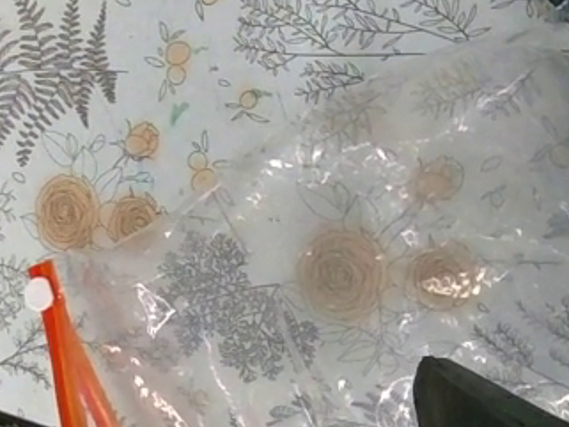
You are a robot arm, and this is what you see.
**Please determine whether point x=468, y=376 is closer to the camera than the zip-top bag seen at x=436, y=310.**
Yep

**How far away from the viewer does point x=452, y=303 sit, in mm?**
That's 317 millimetres.

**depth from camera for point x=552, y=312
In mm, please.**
Point x=552, y=312 sits about 303 millimetres away.

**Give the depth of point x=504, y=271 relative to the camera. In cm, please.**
Roughly 31.0 centimetres.

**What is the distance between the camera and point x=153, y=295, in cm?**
Roughly 36.6 centimetres.

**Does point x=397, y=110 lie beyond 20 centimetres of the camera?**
Yep

